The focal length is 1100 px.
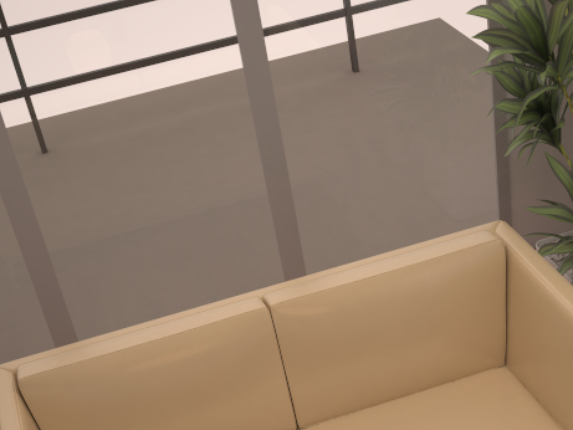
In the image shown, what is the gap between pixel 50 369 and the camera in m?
3.32

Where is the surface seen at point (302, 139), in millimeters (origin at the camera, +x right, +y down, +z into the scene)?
(68, -297, 4580)

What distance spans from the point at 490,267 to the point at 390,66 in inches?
49.5

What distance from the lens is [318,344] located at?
3.49 meters

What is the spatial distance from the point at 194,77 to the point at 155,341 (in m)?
1.33

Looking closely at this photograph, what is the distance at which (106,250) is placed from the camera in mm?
4533

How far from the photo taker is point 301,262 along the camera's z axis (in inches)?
189

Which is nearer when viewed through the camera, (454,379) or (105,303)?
(454,379)

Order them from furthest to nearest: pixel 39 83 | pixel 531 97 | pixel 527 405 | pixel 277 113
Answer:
1. pixel 277 113
2. pixel 39 83
3. pixel 531 97
4. pixel 527 405

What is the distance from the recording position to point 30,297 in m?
4.53

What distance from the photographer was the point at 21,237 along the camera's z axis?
173 inches

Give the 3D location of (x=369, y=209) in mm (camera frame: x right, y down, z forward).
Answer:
(359, -22, 4796)

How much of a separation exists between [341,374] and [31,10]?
1715mm

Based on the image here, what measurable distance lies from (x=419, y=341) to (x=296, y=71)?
1.37 m

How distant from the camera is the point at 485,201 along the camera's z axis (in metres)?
4.94

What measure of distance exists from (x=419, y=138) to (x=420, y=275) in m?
1.31

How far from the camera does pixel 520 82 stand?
13.5 ft

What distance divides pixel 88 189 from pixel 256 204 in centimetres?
69

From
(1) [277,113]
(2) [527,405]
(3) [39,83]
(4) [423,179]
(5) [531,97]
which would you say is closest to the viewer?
(2) [527,405]

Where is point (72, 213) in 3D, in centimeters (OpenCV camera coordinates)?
(-84, 0, 443)

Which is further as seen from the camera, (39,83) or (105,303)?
(105,303)

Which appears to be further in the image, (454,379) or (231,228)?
(231,228)

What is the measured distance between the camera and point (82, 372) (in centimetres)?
333
